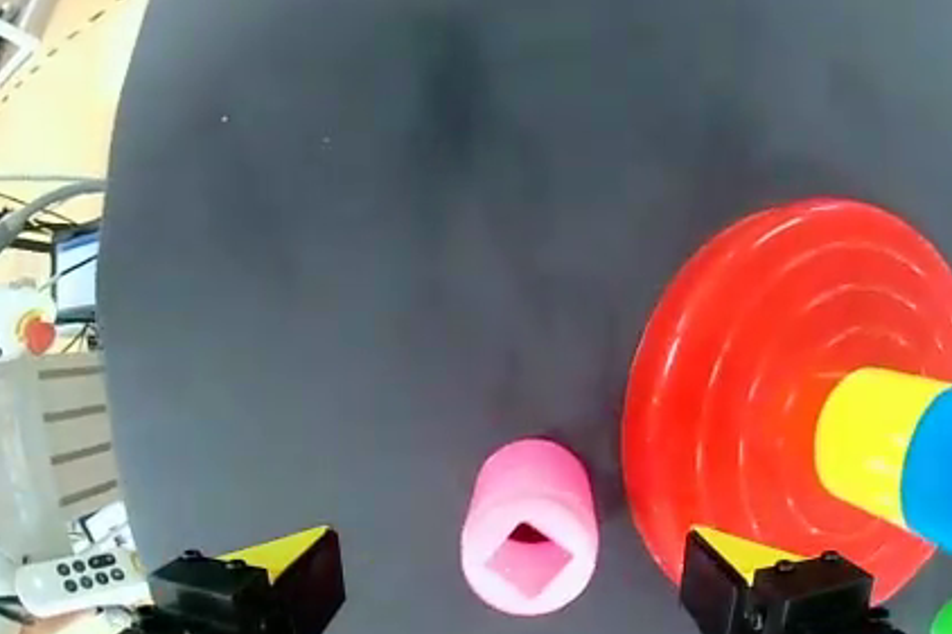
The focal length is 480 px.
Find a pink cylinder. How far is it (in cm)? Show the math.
Position in the image: (533, 535)
Edges: (463, 527), (596, 527)
Size in pixels = 596 - 463 = 133 px
Actual size ≈ 3.2 cm
Distance = focal length * actual size / size in pixels = 480 * 3.2 / 133 = 11.5 cm
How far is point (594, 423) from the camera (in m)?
0.159
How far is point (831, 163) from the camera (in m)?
0.148
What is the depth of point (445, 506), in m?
0.163
